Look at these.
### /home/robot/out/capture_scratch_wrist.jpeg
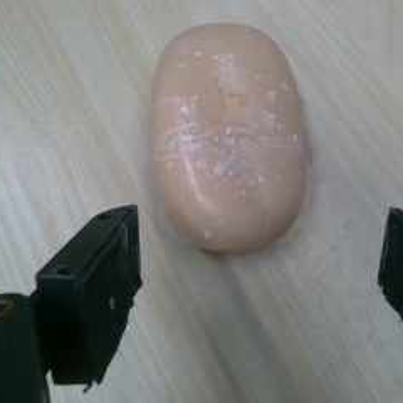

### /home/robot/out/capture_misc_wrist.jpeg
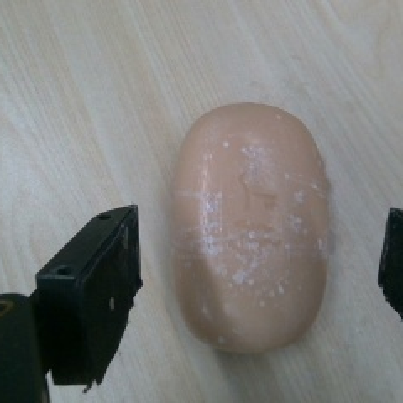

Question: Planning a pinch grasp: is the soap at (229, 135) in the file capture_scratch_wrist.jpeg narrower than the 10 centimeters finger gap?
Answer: yes

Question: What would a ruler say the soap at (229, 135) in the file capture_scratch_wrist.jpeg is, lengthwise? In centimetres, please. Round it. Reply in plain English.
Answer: The real-world length of the soap at (229, 135) in the file capture_scratch_wrist.jpeg comes to approximately 9 centimeters.

